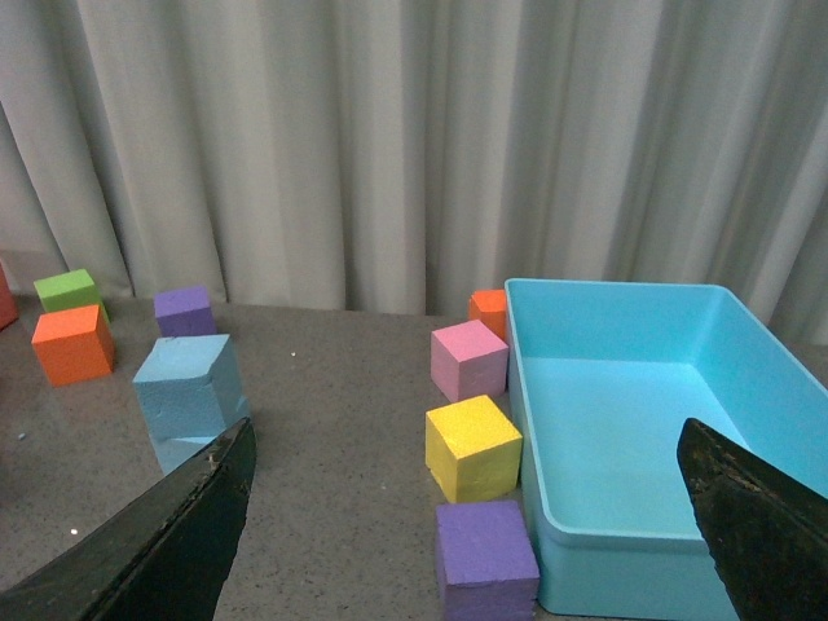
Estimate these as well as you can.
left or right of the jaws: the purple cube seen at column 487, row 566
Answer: right
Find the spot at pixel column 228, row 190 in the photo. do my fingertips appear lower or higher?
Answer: lower
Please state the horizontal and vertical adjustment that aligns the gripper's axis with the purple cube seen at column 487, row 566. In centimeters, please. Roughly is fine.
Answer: right 4, then down 22
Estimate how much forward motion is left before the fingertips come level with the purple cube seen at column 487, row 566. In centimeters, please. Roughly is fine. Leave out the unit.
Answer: 12
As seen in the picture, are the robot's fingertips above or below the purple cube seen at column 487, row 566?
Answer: above
